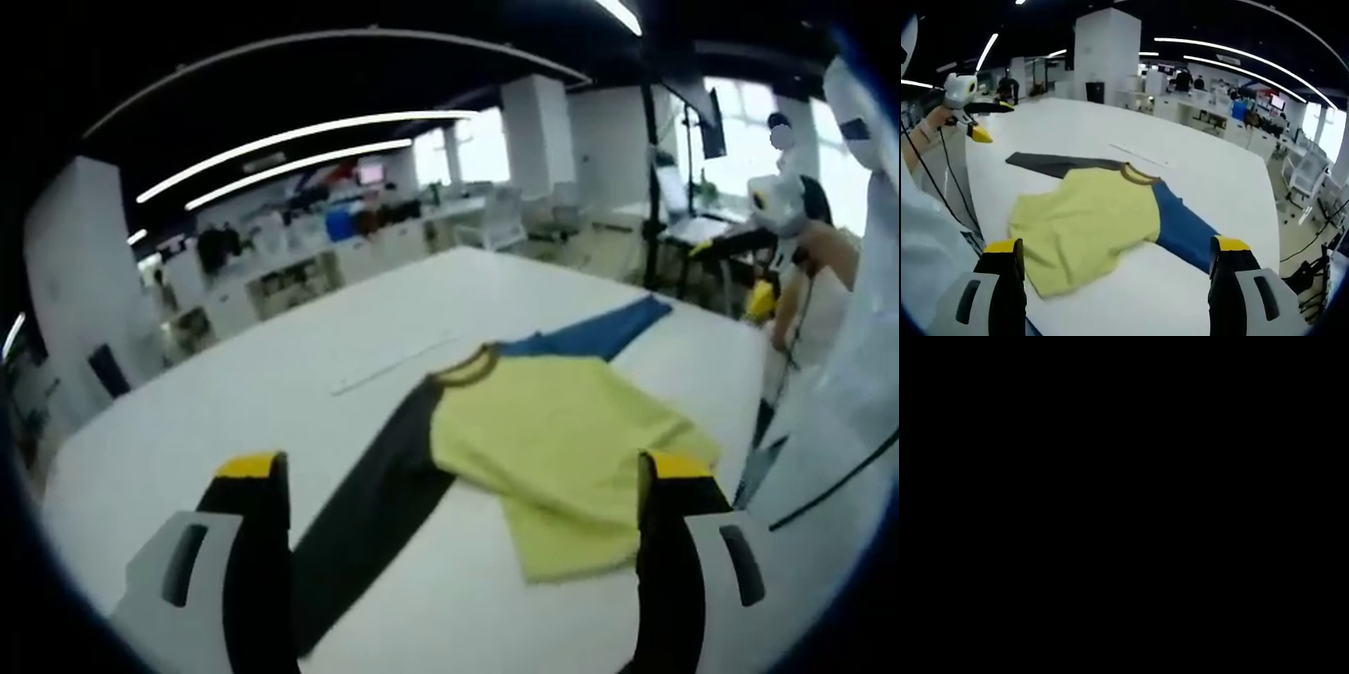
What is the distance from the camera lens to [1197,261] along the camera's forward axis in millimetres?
266

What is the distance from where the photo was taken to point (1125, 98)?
303.4 centimetres

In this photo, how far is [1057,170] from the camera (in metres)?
0.502

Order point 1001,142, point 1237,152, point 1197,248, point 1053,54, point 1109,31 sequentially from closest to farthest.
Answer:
1. point 1197,248
2. point 1001,142
3. point 1237,152
4. point 1109,31
5. point 1053,54

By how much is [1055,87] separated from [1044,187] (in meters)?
2.065

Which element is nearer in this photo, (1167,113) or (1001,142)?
(1001,142)

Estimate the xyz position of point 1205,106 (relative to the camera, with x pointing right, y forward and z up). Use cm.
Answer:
(118.1, 203.5, 88.0)

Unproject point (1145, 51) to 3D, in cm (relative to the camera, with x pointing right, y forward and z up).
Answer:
(89.8, 521.0, 459.1)

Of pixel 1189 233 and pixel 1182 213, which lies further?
pixel 1182 213

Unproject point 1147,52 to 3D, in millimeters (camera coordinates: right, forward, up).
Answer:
(933, 5259, 4592)

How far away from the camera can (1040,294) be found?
0.185 metres

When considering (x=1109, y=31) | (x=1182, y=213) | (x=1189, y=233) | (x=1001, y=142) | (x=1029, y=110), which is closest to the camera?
(x=1189, y=233)

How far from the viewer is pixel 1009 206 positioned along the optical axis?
34.4 centimetres

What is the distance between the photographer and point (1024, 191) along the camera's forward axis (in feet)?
1.299

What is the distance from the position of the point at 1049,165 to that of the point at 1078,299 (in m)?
0.439

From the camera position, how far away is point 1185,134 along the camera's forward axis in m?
0.896

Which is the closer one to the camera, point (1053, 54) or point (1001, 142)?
point (1001, 142)

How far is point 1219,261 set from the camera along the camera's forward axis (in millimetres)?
73

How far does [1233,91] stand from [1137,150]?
5.827m

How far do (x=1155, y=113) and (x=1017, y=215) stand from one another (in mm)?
2477

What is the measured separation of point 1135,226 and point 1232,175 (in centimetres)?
47.9

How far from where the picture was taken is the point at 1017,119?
3.253 ft

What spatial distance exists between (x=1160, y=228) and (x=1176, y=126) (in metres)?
0.839
